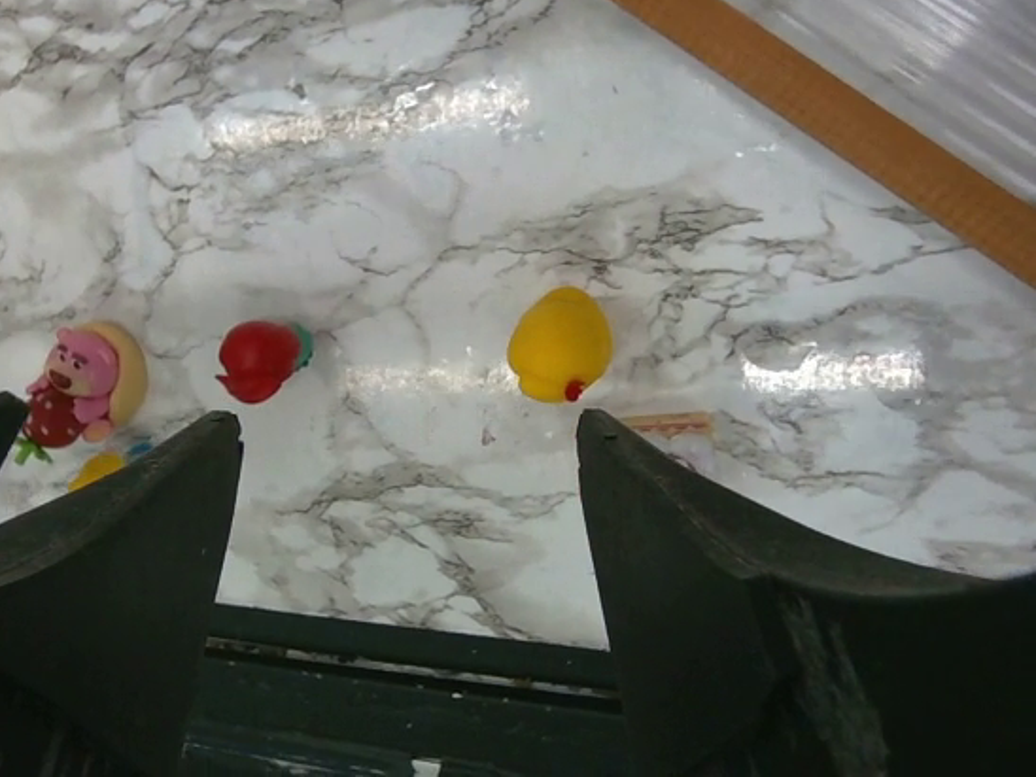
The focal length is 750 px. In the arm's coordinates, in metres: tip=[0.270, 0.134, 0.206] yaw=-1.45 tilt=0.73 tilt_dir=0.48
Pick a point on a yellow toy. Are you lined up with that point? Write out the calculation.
Yellow toy: pixel (558, 352)
Going straight down, the gripper lands at: (539, 302)
Offset right in the picture ≈ 0.011 m
Offset up in the picture ≈ -0.016 m
Picture right, in the arm's axes = (cos(yaw), sin(yaw)) = (cos(-1.45), sin(-1.45)) = (0.121, -0.993)
Picture up, in the arm's axes = (-sin(yaw), cos(yaw)) = (0.993, 0.121)
Move = offset right × picture right + offset up × picture up = 0.011 × (0.121, -0.993) + (-0.016) × (0.993, 0.121) = (-0.015, -0.013) m
Target = tip + move = (0.270, 0.134) + (-0.015, -0.013) = (0.255, 0.121) m
Length of the move = √((-0.015)² + (-0.013)²) = 0.01985 m
Lined up (within 0.02 m)? 0.01985 < 0.02, so yes
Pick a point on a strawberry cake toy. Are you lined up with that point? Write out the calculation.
Strawberry cake toy: pixel (87, 394)
Going straight down, the gripper lands at: (539, 302)
Offset right in the picture ≈ -0.231 m
Offset up in the picture ≈ -0.057 m
Picture right, in the arm's axes = (cos(yaw), sin(yaw)) = (cos(-1.45), sin(-1.45)) = (0.121, -0.993)
Picture up, in the arm's axes = (-sin(yaw), cos(yaw)) = (0.993, 0.121)
Move = offset right × picture right + offset up × picture up = -0.231 × (0.121, -0.993) + (-0.057) × (0.993, 0.121) = (-0.085, 0.222) m
Target = tip + move = (0.270, 0.134) + (-0.085, 0.222) = (0.185, 0.356) m
Length of the move = √((-0.085)² + 0.222²) = 0.238 m
Lined up (within 0.02 m)? 0.238 ≥ 0.02, so no
